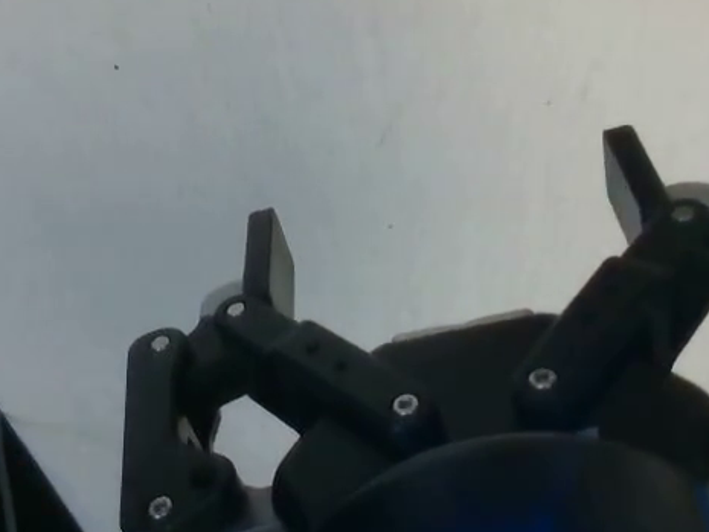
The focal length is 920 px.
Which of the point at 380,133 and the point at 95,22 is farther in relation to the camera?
the point at 380,133

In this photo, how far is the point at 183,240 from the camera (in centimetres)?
53.5

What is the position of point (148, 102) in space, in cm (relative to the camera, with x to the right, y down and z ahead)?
(-10.4, -8.3, 47.2)

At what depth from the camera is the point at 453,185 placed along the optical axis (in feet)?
1.657

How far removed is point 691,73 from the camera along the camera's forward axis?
1.505ft

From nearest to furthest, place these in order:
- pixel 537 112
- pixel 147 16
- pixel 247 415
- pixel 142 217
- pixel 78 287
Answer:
1. pixel 147 16
2. pixel 537 112
3. pixel 142 217
4. pixel 78 287
5. pixel 247 415

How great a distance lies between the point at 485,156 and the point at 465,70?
0.053m

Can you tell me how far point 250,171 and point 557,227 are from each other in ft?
0.568

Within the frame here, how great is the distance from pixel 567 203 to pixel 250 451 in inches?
12.02

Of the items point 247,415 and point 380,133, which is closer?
point 380,133

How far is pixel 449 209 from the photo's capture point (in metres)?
0.517

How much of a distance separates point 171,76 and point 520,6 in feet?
0.557

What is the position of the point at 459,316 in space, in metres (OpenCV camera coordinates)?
(0.065, 0.031, 0.575)

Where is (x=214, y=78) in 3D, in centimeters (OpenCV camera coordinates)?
(-6.9, -9.3, 46.2)

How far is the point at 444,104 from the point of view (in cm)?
47.1

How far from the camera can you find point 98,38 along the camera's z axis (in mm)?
448

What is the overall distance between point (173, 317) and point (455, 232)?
0.612 feet

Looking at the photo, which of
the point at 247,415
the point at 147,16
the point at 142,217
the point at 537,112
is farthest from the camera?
the point at 247,415

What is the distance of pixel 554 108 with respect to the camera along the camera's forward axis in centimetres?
47.2

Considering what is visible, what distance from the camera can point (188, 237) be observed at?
0.533m

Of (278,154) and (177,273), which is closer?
(278,154)

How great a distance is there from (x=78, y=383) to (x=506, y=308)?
292 mm

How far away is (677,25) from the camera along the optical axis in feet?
1.449
